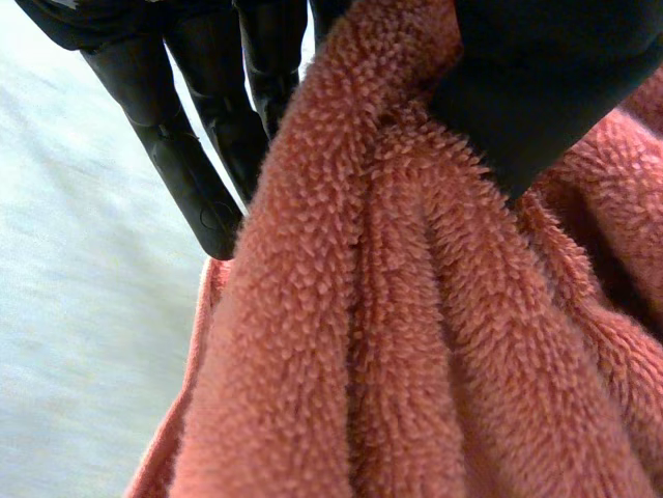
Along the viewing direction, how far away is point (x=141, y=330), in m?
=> It's 0.541 metres away.
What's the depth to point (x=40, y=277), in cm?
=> I'd estimate 51.8 centimetres.
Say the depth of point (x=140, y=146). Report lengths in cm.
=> Point (x=140, y=146) sits about 64.5 centimetres away.
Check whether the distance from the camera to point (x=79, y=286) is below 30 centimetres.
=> no
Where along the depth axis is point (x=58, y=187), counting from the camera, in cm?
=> I'd say 57.0 centimetres.
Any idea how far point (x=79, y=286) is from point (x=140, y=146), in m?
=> approx 0.243 metres
